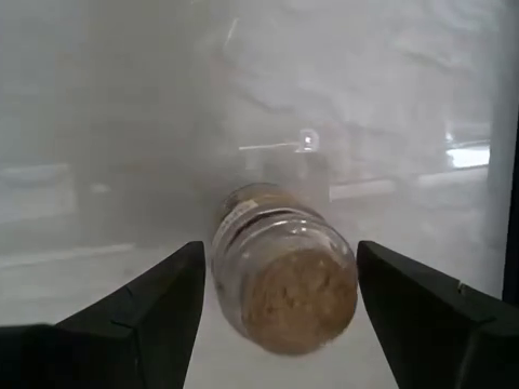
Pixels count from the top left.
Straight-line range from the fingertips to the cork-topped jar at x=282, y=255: 2.0 centimetres.
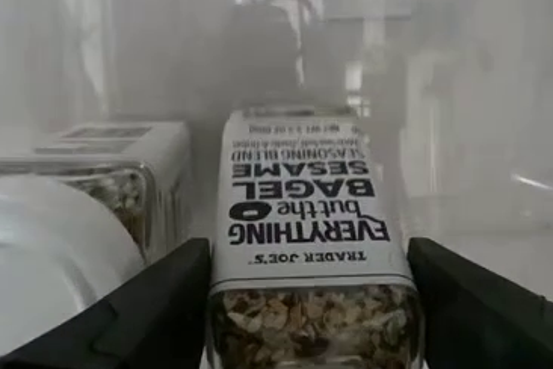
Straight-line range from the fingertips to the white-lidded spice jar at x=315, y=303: 2.7 centimetres.
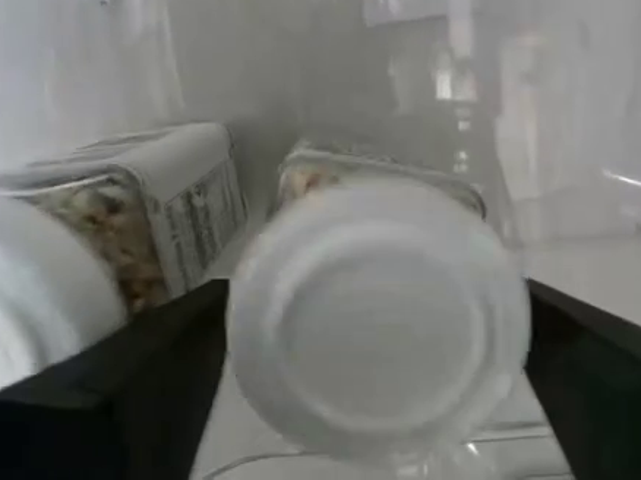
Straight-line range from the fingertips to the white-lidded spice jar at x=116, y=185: 6.0 centimetres.
